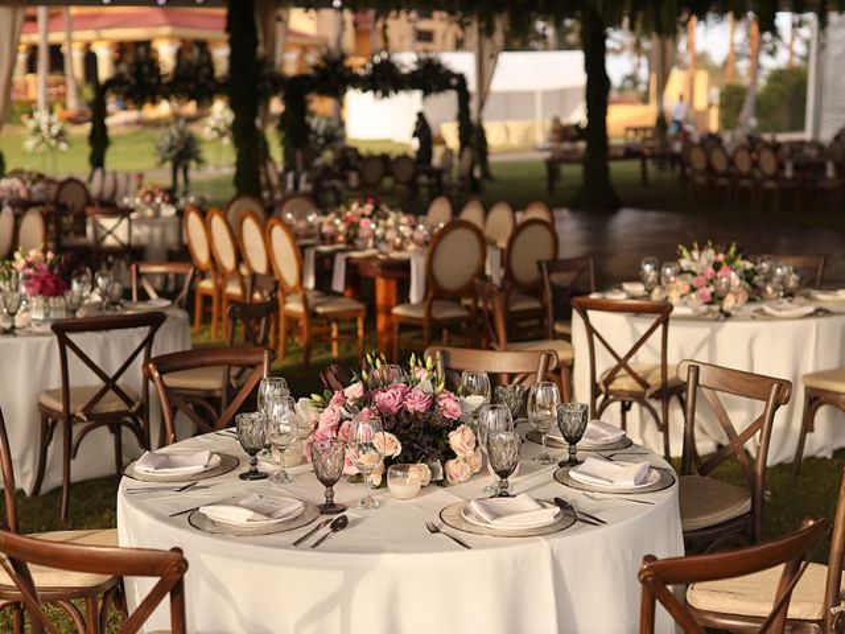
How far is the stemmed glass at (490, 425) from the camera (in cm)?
333.6
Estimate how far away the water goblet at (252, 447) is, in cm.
343.9
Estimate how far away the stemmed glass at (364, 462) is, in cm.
328.5
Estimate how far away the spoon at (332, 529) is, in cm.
309.2
